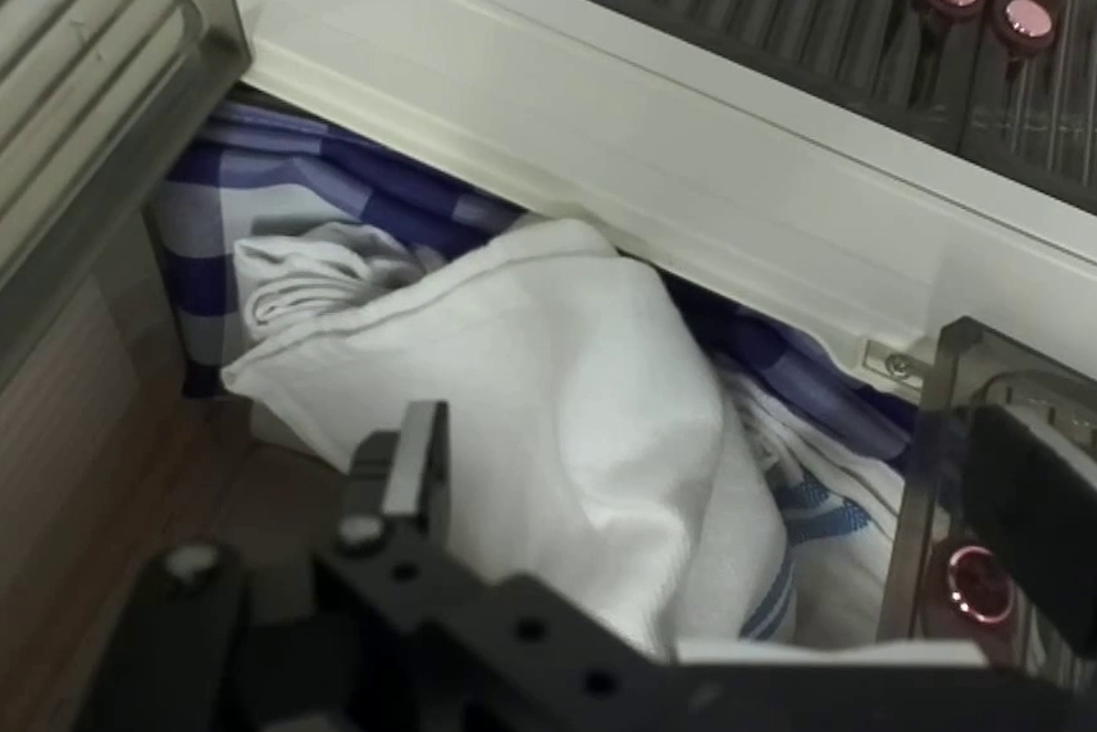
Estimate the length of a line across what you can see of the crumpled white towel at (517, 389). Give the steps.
Real span ≈ 17.0 cm
Opposite edges: (302, 238), (782, 574)
Span in the image = √((782 - 302)² + (574 - 238)²) = 586 px
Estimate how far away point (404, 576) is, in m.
0.11
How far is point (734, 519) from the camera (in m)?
0.24
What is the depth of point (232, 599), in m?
0.10
